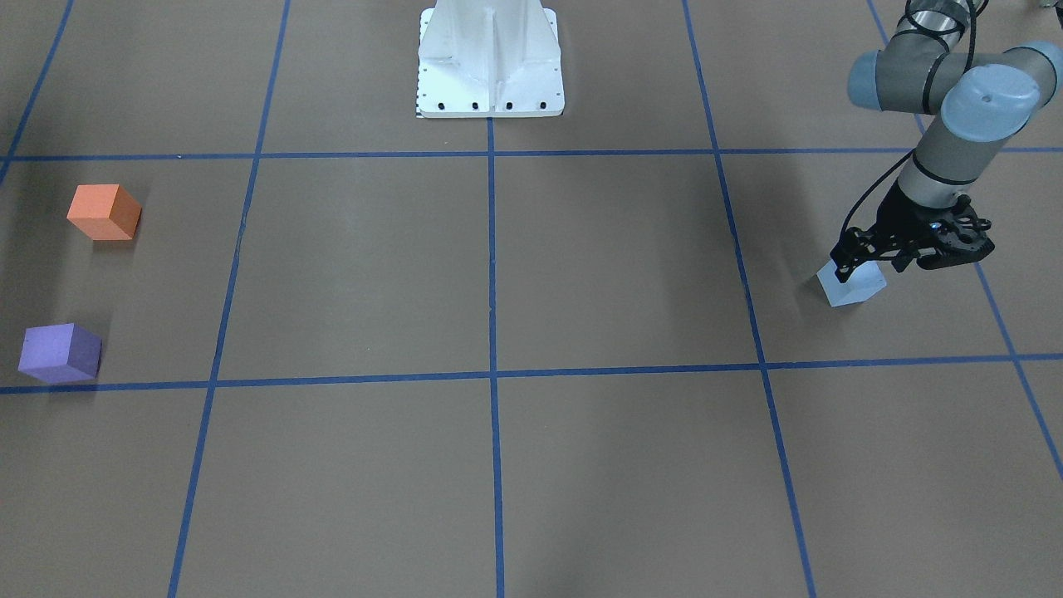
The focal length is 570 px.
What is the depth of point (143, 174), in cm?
94.4
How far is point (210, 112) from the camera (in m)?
1.005
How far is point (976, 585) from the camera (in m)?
0.750
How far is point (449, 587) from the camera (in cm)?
72.0
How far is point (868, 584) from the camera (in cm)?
74.7
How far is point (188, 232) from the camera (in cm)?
90.6
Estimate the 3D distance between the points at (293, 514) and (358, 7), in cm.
93.7
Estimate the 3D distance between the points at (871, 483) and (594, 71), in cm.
82.7
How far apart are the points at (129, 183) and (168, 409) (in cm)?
40.2
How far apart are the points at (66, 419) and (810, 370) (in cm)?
105.6
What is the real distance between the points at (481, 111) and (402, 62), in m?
0.194
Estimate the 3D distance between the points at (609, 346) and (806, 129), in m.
0.585
